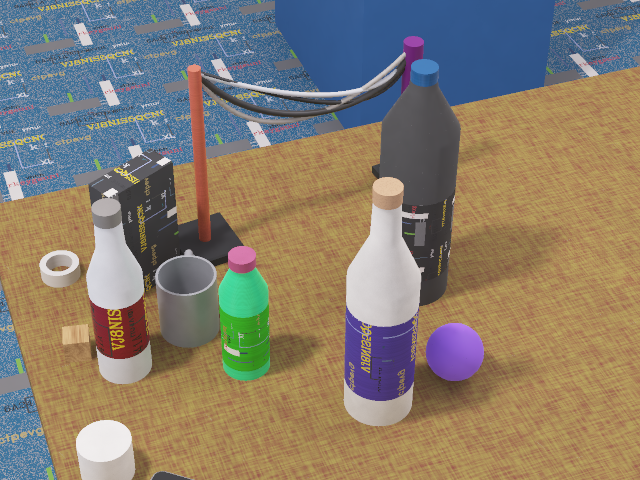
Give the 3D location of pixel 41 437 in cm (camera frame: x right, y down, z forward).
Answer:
(-47.2, 33.5, 228.1)

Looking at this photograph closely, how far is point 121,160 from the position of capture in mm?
2880

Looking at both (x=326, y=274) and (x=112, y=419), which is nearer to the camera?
(x=112, y=419)

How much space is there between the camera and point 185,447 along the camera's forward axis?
144.0 cm

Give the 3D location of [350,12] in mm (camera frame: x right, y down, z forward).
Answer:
(62, -466, 2756)

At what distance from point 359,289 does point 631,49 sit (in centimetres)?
207.0

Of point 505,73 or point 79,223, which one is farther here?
point 505,73

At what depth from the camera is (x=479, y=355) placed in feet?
4.876

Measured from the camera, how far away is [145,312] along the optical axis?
1.475 meters

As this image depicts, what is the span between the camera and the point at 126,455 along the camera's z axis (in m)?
1.378

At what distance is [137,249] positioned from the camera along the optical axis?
1578 mm

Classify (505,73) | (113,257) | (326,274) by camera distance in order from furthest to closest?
1. (505,73)
2. (326,274)
3. (113,257)

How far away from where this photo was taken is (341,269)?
5.450ft

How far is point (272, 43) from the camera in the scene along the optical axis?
3241 mm

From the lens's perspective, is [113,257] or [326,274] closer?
[113,257]

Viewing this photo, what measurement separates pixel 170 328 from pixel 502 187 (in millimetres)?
511

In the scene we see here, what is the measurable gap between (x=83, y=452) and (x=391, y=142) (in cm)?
46.6

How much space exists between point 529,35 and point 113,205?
1.673 meters

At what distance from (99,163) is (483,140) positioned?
122.1 centimetres

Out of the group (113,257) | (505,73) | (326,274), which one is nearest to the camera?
(113,257)

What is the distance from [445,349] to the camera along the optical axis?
1477 mm

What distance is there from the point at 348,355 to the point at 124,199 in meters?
0.316

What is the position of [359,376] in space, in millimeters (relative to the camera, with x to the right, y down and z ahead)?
(42, 145, 1425)
